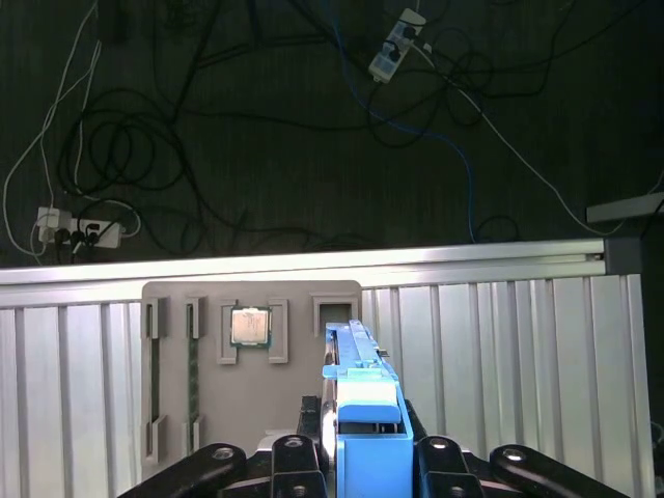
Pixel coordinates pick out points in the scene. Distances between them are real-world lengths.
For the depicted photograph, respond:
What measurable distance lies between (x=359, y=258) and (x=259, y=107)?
98.1cm

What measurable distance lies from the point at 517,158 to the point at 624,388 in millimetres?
1014

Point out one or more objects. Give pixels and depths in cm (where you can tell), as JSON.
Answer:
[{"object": "flat grey-metal disk", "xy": [329, 425]}, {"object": "ribbed silver metal tabletop", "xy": [518, 343], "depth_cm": 41.0}]

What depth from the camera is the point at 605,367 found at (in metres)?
0.414

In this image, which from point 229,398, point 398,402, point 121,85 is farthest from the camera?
point 121,85

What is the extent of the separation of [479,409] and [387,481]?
1.100 feet

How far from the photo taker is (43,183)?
1.199 meters

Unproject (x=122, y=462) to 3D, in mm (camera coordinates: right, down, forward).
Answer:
(-199, 198, 386)

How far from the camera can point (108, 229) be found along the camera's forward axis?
1201 mm

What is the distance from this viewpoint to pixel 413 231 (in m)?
1.251

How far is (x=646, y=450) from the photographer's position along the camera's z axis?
412 millimetres

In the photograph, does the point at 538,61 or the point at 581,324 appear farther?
the point at 538,61

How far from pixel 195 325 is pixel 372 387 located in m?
0.281

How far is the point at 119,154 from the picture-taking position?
1.214 metres

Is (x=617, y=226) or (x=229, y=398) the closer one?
(x=229, y=398)

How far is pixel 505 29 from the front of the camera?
128.9 centimetres

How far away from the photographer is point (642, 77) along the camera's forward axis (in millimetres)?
1309

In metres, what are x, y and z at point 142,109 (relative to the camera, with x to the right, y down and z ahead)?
(-0.568, -0.434, 1.222)
